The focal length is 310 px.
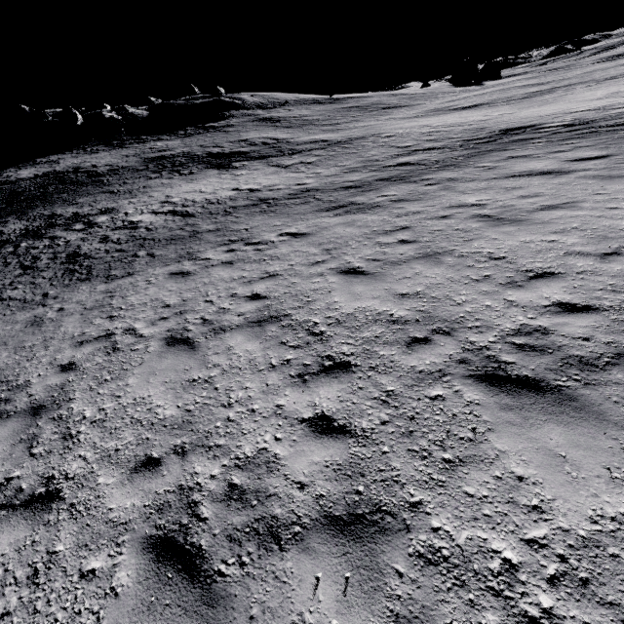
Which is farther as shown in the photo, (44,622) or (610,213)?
(610,213)

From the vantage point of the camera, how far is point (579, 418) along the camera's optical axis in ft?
10.8

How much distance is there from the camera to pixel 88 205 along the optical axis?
22.9 metres

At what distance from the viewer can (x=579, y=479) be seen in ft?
9.26

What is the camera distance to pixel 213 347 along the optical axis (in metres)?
5.91

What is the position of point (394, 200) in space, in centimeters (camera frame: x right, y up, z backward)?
(307, 417, -1164)

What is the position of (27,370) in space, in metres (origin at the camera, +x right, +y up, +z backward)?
(-6.13, -1.27, -6.73)

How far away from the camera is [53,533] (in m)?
3.49

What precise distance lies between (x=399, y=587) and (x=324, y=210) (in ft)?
39.0

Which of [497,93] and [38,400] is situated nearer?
[38,400]

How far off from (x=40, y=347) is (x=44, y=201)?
25.7 m

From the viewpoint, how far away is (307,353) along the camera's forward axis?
516cm

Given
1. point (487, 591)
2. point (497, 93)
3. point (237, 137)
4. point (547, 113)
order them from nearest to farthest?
point (487, 591) → point (547, 113) → point (237, 137) → point (497, 93)

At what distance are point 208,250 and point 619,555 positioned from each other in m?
11.6

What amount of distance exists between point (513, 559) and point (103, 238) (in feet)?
59.9

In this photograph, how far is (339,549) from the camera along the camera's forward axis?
277cm

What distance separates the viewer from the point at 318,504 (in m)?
3.13

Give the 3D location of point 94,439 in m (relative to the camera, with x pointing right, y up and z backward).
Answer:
(-3.19, -1.87, -4.57)

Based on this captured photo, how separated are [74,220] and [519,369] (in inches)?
969

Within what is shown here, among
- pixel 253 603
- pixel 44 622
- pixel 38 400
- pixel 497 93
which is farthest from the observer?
pixel 497 93

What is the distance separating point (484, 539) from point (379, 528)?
2.81 ft

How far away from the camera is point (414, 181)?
13.3 m

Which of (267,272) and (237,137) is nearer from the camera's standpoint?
(267,272)
